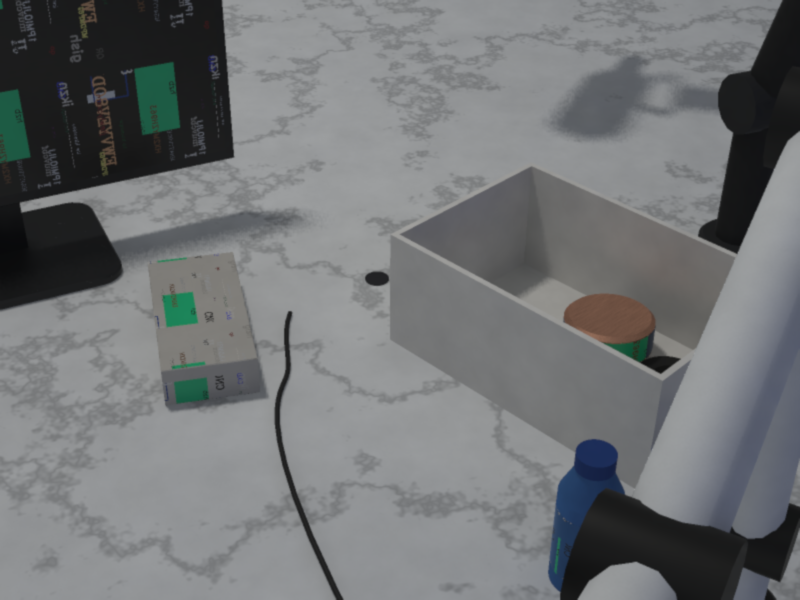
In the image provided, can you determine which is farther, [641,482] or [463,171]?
[463,171]

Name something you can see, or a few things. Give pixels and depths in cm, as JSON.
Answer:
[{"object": "can", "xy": [614, 323], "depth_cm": 111.3}, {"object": "coin", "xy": [377, 278], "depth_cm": 125.9}]

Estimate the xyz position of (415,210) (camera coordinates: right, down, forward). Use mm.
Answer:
(18, -102, 1379)

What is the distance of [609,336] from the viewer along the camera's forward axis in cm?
109.4

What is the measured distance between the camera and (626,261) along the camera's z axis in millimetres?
1177

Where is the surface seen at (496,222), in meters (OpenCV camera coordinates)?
(0.097, -0.078, 1.214)

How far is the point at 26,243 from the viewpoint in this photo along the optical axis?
1.283 m

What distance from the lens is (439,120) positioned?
156.8cm

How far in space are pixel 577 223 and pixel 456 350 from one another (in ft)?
0.658

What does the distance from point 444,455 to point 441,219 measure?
235 mm

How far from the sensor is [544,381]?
103.5 cm

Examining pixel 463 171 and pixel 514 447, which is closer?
pixel 514 447

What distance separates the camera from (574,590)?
0.455 meters

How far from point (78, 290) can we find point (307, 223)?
10.43 inches

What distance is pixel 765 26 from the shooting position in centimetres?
184.1

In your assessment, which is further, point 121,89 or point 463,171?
point 463,171

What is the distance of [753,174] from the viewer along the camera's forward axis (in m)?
1.208

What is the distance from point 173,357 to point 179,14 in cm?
36.4
